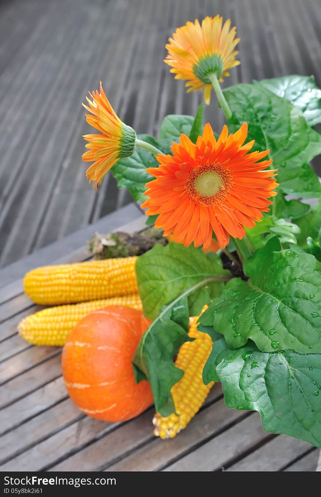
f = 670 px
<question>Please report the distance between the lens and the orange gerbera daisy near 210,188.</question>
<answer>Approximately 512 millimetres.</answer>
<question>How wide is the orange gerbera daisy near 210,188 from the gripper's point of view?</question>
<answer>Approximately 102 millimetres.</answer>
<question>Could you tell me how long the orange pumpkin near 107,364 is in the real world?</question>
<answer>Approximately 118 millimetres.</answer>
<question>How far away does the orange pumpkin near 107,364 sit from the point where this was shot?</question>
<answer>Approximately 698 millimetres.</answer>
